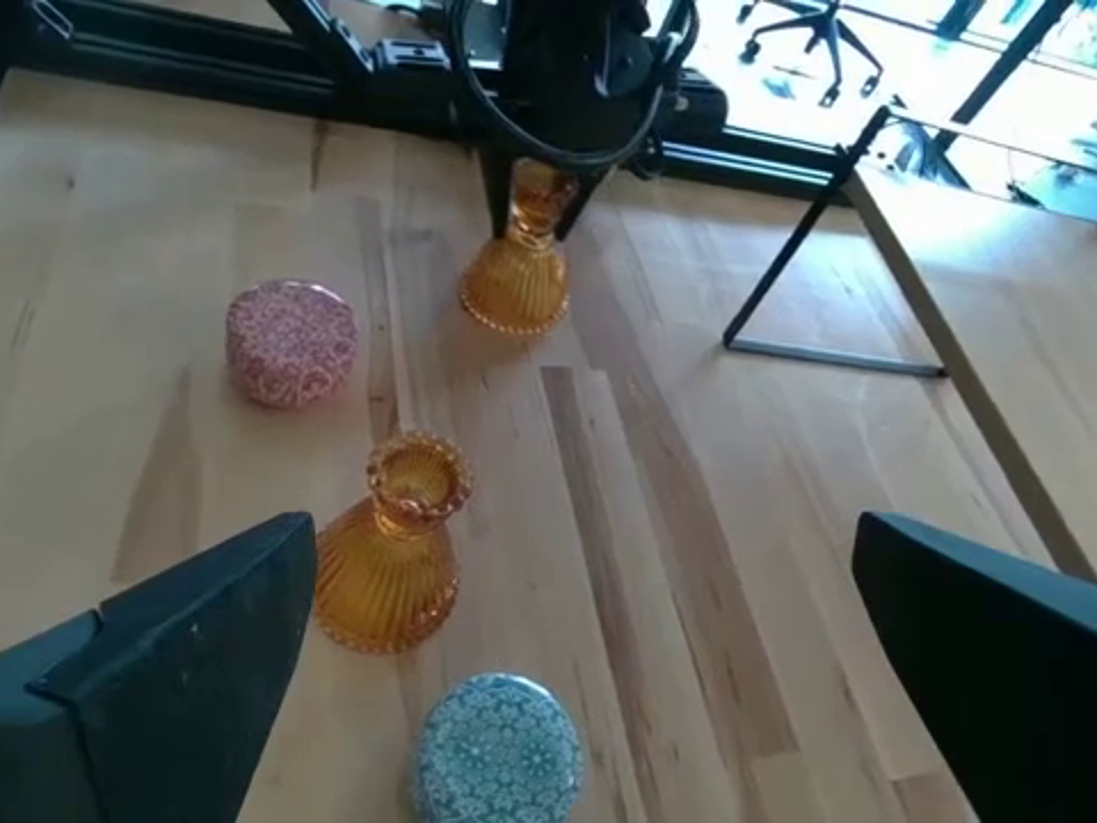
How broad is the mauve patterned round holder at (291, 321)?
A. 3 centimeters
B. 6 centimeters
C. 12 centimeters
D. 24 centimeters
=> B.
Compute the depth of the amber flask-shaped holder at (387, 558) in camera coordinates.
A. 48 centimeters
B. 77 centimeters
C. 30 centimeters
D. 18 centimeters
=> C.
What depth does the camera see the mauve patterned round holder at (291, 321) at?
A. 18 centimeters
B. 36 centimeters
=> B.
